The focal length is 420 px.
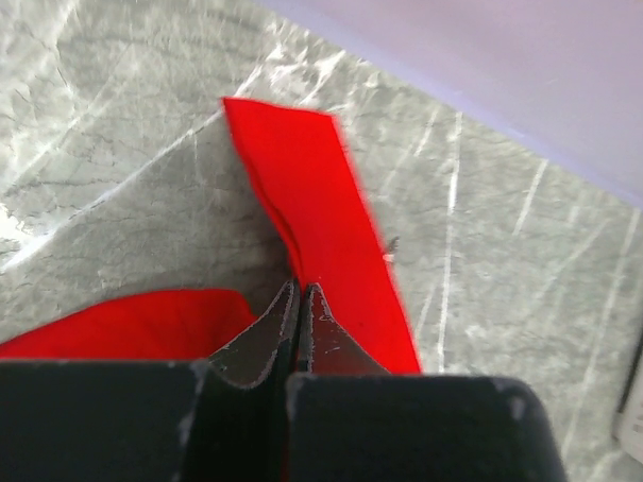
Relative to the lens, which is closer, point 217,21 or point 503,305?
point 217,21

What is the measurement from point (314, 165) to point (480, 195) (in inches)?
4.81

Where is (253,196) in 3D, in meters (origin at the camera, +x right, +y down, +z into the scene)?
(-0.030, -0.019, 0.183)

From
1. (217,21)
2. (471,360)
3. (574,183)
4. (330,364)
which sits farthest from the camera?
(574,183)

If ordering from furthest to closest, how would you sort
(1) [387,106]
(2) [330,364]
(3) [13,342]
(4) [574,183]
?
(4) [574,183]
(1) [387,106]
(3) [13,342]
(2) [330,364]

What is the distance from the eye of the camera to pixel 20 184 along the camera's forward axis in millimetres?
140

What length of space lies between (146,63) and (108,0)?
0.078ft

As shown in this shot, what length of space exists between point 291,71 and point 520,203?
182mm

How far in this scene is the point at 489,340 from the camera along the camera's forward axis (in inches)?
10.67

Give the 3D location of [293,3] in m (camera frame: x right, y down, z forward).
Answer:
(-0.012, -0.104, 0.182)

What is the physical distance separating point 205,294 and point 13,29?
113mm

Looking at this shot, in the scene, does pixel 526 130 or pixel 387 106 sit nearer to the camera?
pixel 387 106

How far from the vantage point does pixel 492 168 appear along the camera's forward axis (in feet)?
0.865

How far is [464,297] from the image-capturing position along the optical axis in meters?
0.257

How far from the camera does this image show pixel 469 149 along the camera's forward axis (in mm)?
252

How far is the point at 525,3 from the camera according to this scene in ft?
0.517

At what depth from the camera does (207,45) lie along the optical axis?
0.555ft

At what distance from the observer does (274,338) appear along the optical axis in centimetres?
9.3

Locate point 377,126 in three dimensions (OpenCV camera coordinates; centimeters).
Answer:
(2.9, -5.9, 21.5)

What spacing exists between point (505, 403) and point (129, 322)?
0.153 meters

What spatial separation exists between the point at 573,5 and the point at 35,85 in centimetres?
19.6

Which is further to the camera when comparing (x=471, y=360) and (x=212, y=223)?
(x=471, y=360)

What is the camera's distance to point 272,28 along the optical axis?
0.183 m
